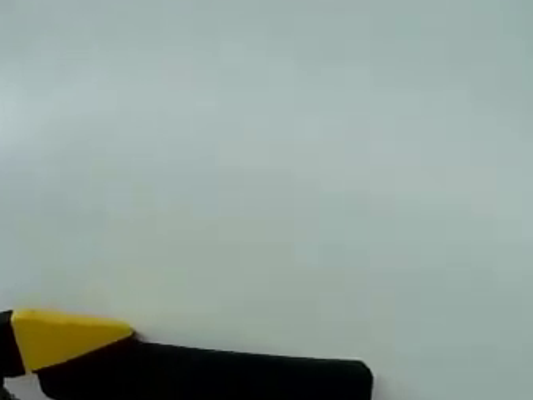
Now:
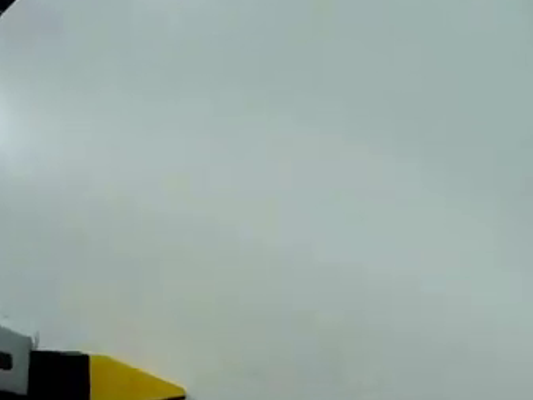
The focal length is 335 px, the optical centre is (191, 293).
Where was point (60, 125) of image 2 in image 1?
out of view
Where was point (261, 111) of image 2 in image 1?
[162, 16]
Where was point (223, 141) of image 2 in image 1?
[128, 54]
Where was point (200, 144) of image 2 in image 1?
[107, 64]
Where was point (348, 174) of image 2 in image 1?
[257, 49]
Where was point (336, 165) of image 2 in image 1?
[242, 44]
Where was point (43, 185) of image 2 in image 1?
out of view
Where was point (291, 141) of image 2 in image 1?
[193, 34]
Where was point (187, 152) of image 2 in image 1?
[97, 75]
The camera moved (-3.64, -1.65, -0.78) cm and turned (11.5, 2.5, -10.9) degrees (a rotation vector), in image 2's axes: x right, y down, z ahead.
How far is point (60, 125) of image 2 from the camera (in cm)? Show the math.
Same point in image 1: out of view, so can't triangulate
Depth by eye ≈ 23.4 cm
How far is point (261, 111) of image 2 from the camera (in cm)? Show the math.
Same point in image 1: (162, 16)
Lens distortion: too large to triangulate
Depth by eye ≈ 16.8 cm
